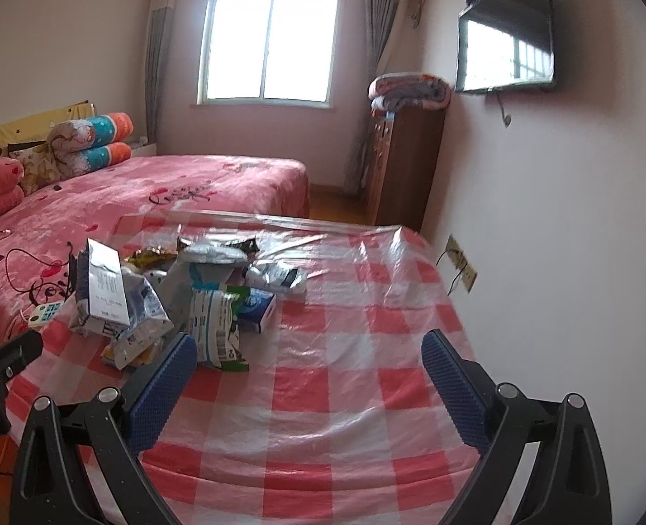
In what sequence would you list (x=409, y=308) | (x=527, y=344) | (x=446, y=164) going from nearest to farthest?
1. (x=409, y=308)
2. (x=527, y=344)
3. (x=446, y=164)

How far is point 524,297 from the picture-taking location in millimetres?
651

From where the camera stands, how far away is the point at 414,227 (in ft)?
5.727

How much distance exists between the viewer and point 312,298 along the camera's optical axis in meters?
0.394

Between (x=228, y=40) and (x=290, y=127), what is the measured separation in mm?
1272

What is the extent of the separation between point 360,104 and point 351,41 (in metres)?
0.660

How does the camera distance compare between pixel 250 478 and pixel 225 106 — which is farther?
pixel 225 106

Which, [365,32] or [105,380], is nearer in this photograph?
[105,380]

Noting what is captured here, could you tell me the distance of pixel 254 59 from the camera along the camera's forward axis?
7.297ft

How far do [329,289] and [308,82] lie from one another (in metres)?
2.639

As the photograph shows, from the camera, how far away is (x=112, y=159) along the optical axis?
155.5cm

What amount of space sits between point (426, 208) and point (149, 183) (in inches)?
62.65

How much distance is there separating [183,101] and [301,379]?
3135mm

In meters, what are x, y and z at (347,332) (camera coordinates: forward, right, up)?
(0.344, 0.031, -0.088)

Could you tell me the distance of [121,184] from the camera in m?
1.093

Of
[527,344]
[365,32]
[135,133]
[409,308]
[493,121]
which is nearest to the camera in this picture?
[409,308]

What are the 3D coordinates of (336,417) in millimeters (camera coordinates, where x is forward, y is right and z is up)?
(240, 14, -151)

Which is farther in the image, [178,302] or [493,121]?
[493,121]

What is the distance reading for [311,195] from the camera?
2617mm

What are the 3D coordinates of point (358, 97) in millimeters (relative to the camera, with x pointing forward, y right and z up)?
(2280, 351, 1545)

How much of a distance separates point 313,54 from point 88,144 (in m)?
2.152

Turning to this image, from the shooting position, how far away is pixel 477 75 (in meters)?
0.815

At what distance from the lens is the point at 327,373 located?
28.7cm
